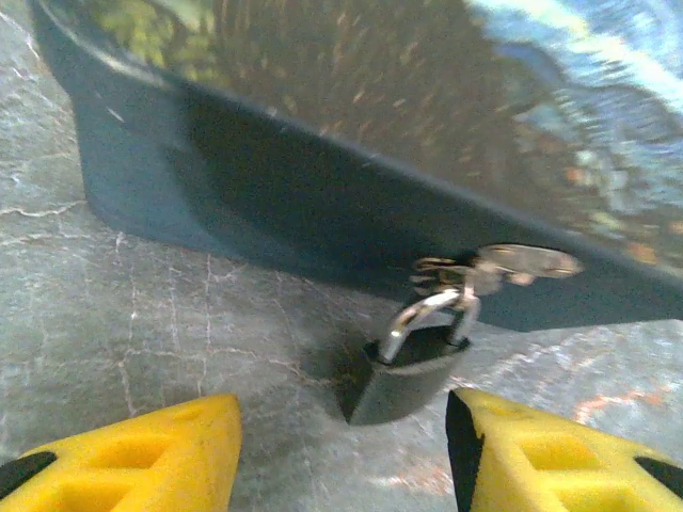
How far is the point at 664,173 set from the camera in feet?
0.304

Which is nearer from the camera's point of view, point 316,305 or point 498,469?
point 498,469

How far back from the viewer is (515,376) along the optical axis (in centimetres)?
16.1

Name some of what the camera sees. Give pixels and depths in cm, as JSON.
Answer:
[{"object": "blue painted tin", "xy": [352, 160], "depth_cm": 5.7}, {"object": "small dark padlock", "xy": [411, 382], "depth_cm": 10.7}]

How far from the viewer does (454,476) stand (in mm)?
89

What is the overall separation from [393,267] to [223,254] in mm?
46

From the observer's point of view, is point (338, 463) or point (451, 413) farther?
point (338, 463)

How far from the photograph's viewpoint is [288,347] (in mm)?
122

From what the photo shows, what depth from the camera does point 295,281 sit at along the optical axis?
0.127 metres

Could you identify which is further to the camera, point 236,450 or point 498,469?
point 236,450

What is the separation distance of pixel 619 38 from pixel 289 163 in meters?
0.089

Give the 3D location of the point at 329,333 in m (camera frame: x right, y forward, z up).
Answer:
(-0.002, 0.129, -0.023)

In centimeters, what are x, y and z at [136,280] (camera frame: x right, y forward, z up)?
(-5.1, 10.7, -0.6)

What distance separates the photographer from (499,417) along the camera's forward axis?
0.250 feet

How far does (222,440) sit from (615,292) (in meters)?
0.094

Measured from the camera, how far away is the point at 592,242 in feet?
0.247

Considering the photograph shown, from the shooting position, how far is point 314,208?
74 millimetres

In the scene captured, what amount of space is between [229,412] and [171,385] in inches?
1.01
